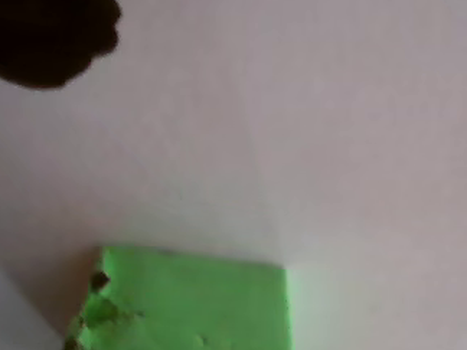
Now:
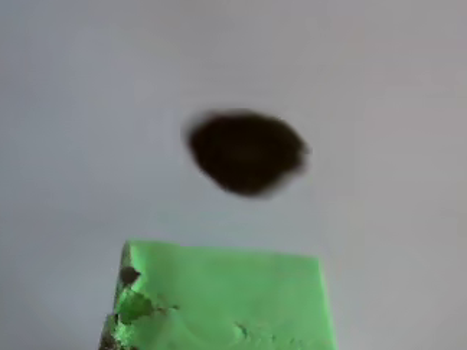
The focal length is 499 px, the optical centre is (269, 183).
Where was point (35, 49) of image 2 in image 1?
out of view
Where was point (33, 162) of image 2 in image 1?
out of view
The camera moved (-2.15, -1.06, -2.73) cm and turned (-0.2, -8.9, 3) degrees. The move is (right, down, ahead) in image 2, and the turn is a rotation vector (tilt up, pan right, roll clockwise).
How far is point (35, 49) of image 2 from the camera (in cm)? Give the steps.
Match in image 1: out of view, so can't triangulate
Depth by eye ≈ 10.2 cm
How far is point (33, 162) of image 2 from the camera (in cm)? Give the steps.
Match in image 1: out of view, so can't triangulate
Depth by eye ≈ 11.5 cm
